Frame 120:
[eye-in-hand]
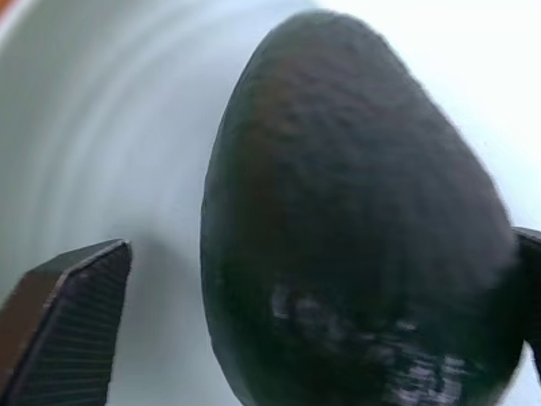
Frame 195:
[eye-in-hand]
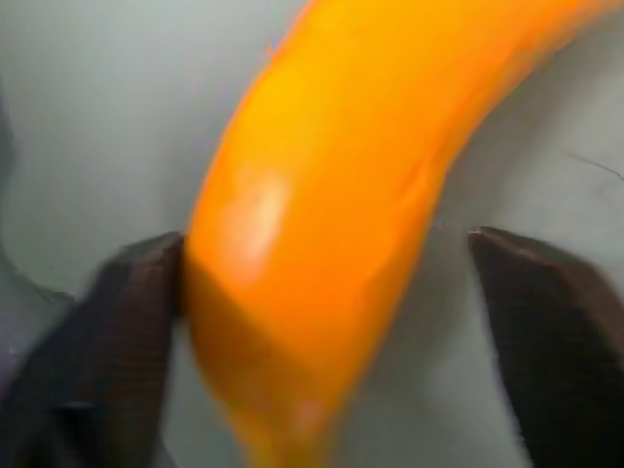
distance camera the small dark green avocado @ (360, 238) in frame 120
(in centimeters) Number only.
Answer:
7.5
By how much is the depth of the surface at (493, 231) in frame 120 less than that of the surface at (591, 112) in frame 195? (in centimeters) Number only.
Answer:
3.1
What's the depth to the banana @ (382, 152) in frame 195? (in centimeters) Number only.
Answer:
7.9
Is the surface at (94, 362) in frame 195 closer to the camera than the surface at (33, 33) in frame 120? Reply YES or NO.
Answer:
YES.
